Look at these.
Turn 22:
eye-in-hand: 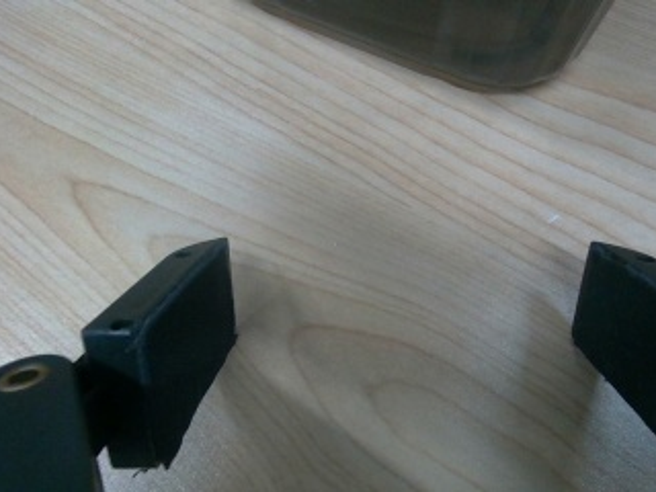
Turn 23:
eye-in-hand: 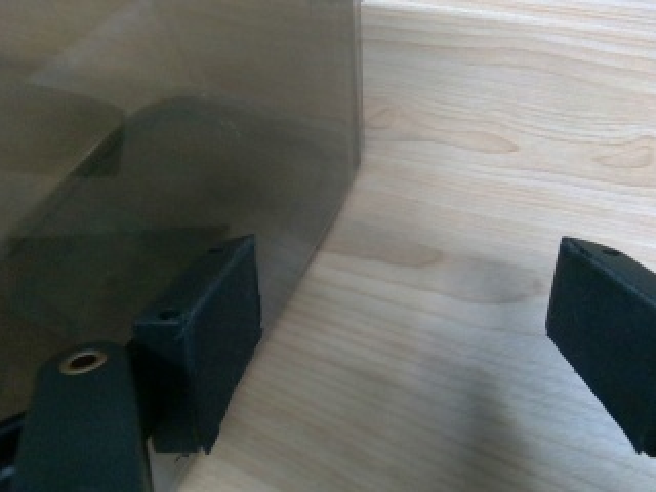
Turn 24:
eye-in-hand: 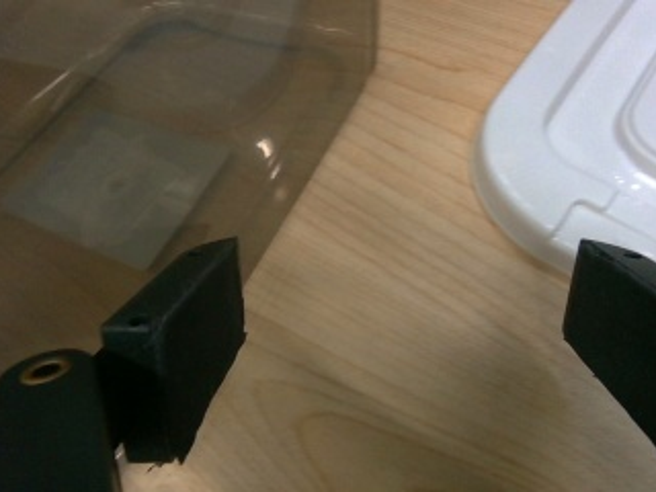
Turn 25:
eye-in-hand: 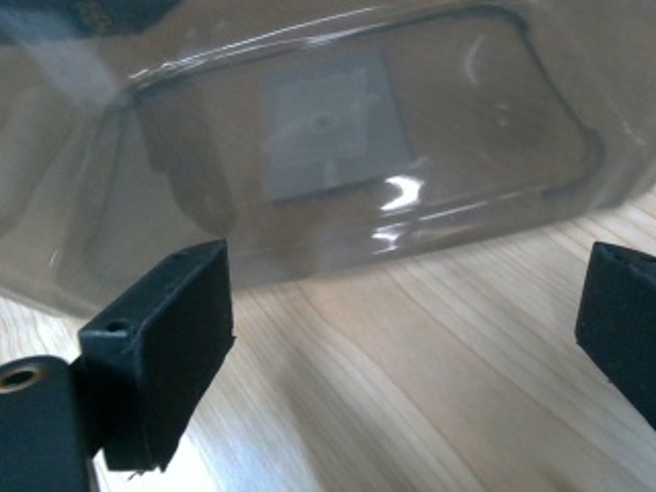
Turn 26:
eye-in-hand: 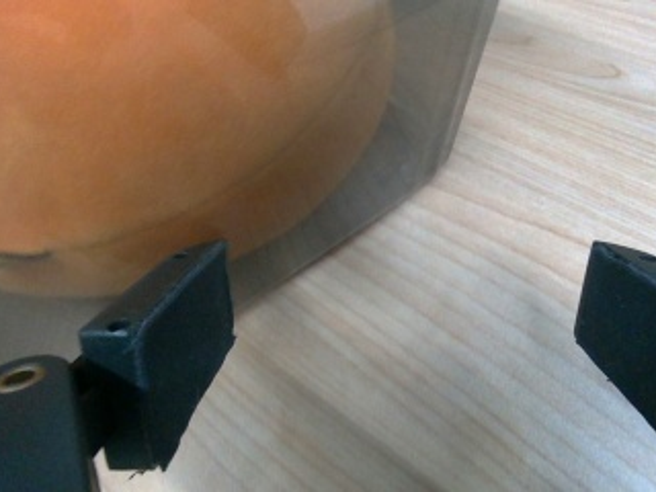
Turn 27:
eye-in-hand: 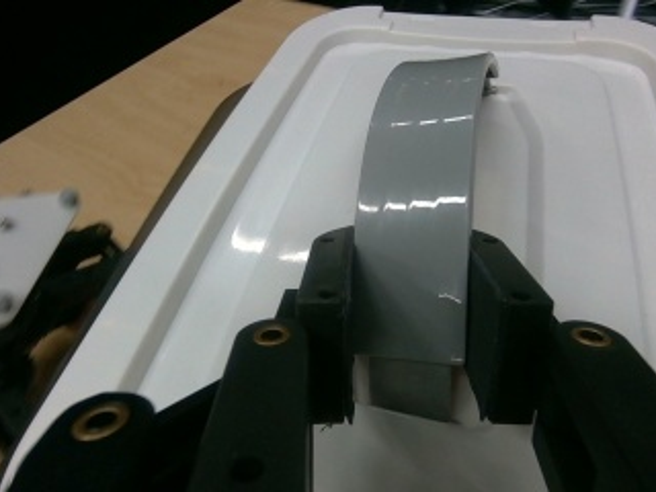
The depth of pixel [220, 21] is 0.613 metres.
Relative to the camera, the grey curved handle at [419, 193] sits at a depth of 0.105 metres.
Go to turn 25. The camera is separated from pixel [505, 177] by 0.137 metres.
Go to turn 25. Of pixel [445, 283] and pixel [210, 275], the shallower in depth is pixel [210, 275].
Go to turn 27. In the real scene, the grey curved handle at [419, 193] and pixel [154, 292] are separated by 0.107 metres, point to point.
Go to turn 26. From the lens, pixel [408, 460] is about 0.111 metres away.
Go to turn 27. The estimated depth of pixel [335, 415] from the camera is 0.080 metres.
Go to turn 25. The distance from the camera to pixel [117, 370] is 0.064 metres.
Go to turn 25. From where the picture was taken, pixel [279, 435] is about 0.111 metres away.
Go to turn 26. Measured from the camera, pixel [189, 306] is 0.075 metres away.
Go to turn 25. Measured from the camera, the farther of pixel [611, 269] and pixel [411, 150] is pixel [411, 150].
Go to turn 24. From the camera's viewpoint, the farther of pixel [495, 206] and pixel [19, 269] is pixel [19, 269].
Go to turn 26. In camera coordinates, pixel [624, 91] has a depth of 0.178 metres.
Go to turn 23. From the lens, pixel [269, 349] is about 0.144 metres away.
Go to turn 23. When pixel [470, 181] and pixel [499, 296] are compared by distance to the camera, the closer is pixel [499, 296].
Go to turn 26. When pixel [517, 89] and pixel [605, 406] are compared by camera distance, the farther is pixel [517, 89].
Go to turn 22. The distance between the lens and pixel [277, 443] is 0.092 metres.
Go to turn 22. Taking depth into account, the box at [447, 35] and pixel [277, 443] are 0.122 metres apart.
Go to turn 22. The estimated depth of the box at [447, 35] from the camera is 0.133 metres.
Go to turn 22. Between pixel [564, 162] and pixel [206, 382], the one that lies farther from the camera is pixel [564, 162].
